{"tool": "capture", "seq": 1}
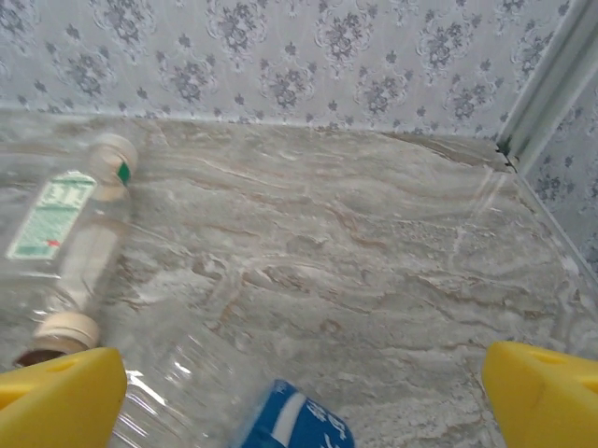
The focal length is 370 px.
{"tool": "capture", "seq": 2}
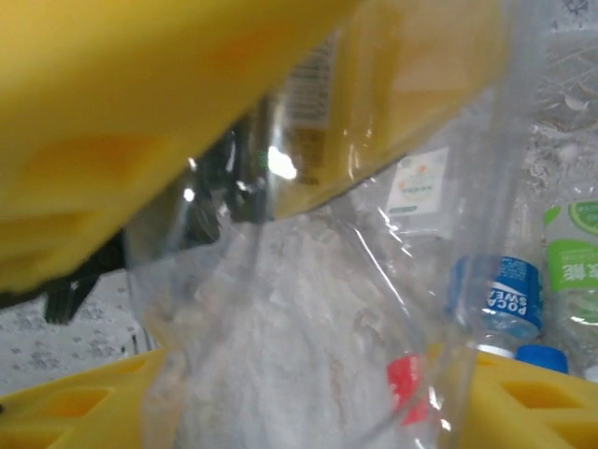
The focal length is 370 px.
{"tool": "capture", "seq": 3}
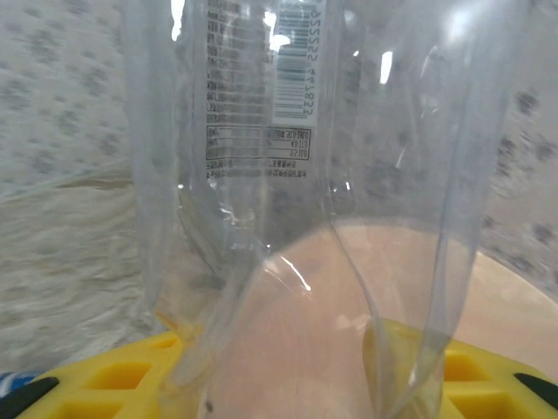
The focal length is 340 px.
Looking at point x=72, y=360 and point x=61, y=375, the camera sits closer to point x=61, y=375.
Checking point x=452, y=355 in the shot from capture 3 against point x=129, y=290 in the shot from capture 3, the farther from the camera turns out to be point x=129, y=290 in the shot from capture 3.
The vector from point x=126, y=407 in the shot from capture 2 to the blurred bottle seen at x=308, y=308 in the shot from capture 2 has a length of 398 millimeters.
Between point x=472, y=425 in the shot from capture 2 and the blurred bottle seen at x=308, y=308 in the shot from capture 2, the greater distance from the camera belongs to the blurred bottle seen at x=308, y=308 in the shot from capture 2.
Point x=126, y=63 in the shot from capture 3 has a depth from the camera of 581 millimeters.
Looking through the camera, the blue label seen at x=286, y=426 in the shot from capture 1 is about 156 millimeters away.
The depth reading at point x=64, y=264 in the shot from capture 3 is 512 millimeters.
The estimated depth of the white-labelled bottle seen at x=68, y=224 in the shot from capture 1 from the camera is 228 millimeters.
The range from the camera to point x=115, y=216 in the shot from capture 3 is 588 millimeters.
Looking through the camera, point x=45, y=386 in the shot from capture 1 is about 70 millimeters away.
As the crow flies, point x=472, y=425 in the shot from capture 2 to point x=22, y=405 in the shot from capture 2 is 83 millimeters.
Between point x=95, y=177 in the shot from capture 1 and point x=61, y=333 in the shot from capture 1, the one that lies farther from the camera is point x=95, y=177 in the shot from capture 1.
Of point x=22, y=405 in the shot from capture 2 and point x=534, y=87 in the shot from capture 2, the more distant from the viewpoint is point x=534, y=87 in the shot from capture 2.
